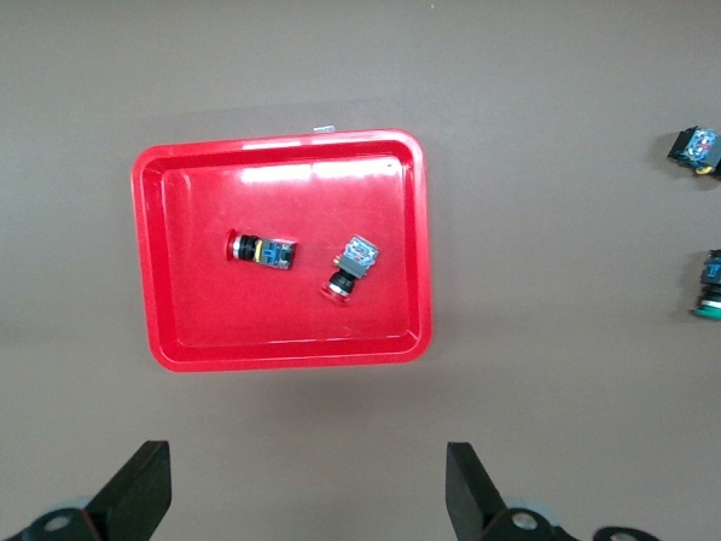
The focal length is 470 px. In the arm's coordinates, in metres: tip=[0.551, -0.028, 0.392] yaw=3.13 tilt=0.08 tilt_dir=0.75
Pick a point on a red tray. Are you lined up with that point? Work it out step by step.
Red tray: at (315, 191)
Where the gripper would land: (349, 283)
Error right in the picture ~ -0.038 m
Error up in the picture ~ 0.106 m
Picture right, in the arm's axes = (cos(yaw), sin(yaw)) = (cos(3.13), sin(3.13)) = (-1.000, 0.012)
Picture up, in the arm's axes = (-sin(yaw), cos(yaw)) = (-0.012, -1.000)
Move = error right * picture right + error up * picture up = -0.038 * (-1.000, 0.012) + 0.106 * (-0.012, -1.000) = (0.037, -0.106) m
Goal = tip + move = (0.551, -0.028) + (0.037, -0.106) = (0.588, -0.134) m
Length of the move = sqrt(0.037**2 + (-0.106)**2) = 0.112 m
Lined up (within 0.02 m)? 0.112 >= 0.02, so no
